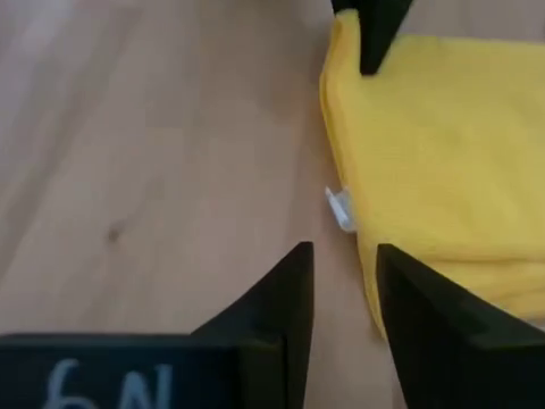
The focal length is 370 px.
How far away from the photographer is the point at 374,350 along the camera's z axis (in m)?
0.137

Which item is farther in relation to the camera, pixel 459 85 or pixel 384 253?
pixel 459 85

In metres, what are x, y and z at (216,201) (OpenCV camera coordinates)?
(-0.023, -0.001, 0.158)

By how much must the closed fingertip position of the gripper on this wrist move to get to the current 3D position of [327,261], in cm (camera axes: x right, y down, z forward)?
(0.2, 0.5, 4.3)

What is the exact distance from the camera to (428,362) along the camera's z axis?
0.226 feet

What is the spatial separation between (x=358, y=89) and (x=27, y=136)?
0.149m

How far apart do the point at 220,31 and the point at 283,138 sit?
7.7 cm

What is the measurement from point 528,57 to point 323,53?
0.421 ft

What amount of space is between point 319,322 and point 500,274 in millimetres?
77

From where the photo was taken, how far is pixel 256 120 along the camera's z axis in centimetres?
18.0

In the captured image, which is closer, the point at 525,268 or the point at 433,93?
the point at 525,268

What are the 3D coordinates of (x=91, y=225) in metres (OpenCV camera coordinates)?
(-0.069, 0.008, 0.148)

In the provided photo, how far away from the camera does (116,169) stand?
160 millimetres

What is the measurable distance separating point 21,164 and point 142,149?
0.046 m

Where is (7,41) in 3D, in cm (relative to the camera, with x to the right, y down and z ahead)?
(-12.4, -7.7, 18.5)

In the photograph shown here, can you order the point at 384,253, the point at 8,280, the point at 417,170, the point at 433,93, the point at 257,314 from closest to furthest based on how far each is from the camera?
the point at 257,314 < the point at 384,253 < the point at 8,280 < the point at 417,170 < the point at 433,93

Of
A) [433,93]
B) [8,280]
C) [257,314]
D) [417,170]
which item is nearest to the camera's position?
[257,314]

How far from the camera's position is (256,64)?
19.8cm

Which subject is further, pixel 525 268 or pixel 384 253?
pixel 525 268

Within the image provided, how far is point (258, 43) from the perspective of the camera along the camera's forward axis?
205mm

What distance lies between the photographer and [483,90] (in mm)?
195

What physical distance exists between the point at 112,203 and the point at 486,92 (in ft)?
0.644

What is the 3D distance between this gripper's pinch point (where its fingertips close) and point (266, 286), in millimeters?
38

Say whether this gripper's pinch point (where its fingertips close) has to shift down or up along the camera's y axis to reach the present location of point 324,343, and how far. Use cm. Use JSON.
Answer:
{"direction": "down", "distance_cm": 3.3}

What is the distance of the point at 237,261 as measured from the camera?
0.483 ft

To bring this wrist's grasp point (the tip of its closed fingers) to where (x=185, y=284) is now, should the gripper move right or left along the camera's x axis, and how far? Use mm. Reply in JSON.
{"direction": "left", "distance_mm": 53}

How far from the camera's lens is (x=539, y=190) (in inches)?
6.44
